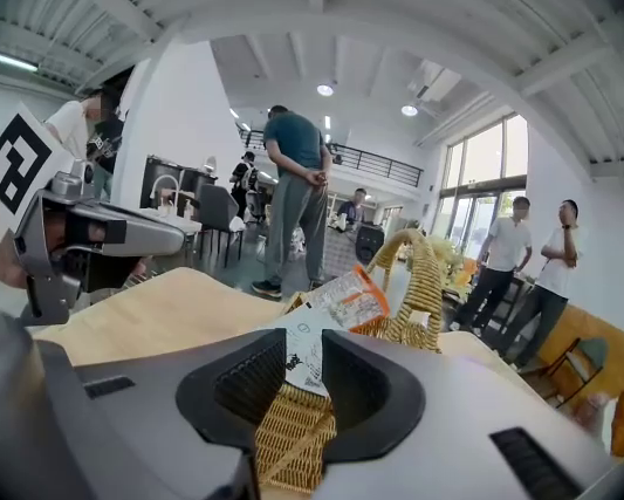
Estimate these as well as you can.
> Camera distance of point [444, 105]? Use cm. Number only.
338
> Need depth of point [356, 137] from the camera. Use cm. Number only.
523
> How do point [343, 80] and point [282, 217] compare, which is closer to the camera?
point [282, 217]
